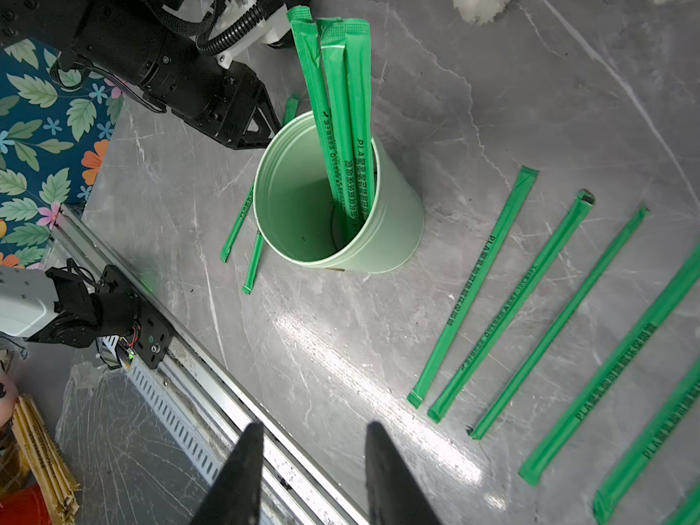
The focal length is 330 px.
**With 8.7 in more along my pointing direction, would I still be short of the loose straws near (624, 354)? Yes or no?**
no

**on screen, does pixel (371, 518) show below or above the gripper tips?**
Pixel (371, 518) appears below the gripper tips in the frame.

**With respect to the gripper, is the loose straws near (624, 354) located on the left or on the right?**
Right, I think.

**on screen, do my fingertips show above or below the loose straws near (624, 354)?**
In the 2D image, the fingertips are below the loose straws near (624, 354).

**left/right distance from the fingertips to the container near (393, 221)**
67 mm right, roughly.

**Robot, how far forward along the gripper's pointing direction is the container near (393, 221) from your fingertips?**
I'd say 173 mm.

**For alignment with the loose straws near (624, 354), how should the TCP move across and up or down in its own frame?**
Move 251 mm right and 96 mm down.

